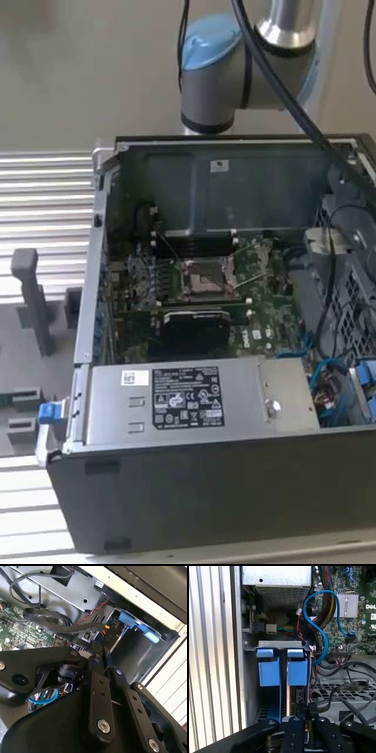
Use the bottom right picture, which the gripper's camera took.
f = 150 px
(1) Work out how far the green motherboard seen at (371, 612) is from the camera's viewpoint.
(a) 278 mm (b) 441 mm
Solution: a
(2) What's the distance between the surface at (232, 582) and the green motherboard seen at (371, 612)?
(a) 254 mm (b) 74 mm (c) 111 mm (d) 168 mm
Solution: a
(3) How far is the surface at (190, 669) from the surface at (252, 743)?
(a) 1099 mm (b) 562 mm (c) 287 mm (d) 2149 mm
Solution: c
